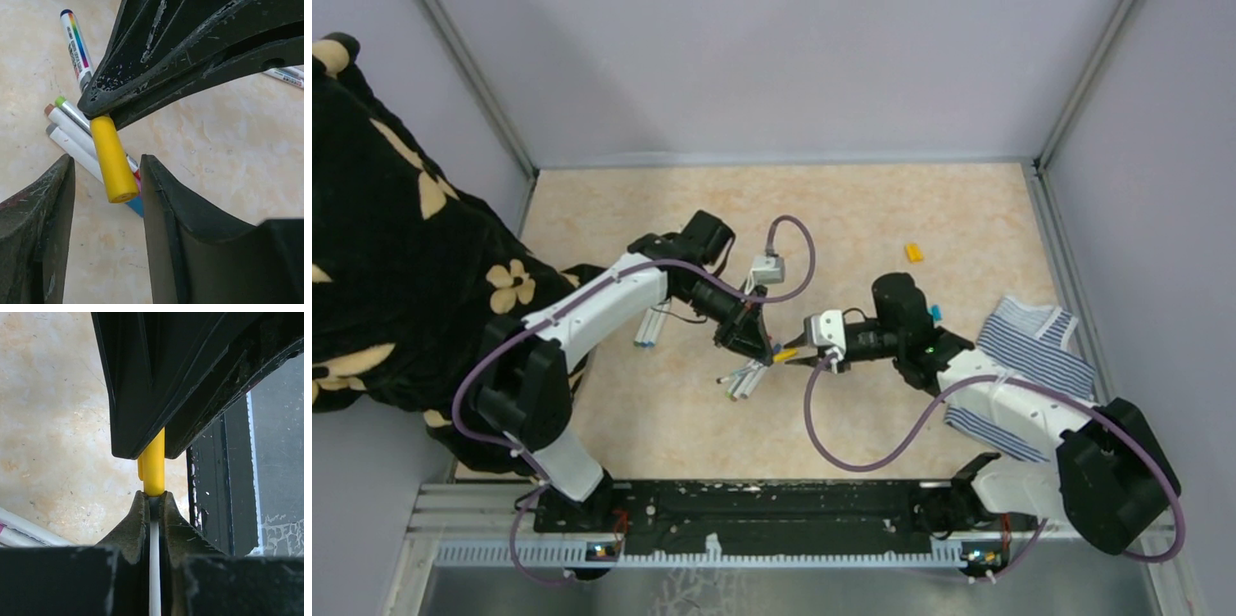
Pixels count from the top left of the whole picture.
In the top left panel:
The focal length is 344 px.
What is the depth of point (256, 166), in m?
0.379
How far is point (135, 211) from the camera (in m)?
0.310
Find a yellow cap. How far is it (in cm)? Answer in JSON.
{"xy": [113, 159], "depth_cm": 13.5}
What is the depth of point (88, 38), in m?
0.371
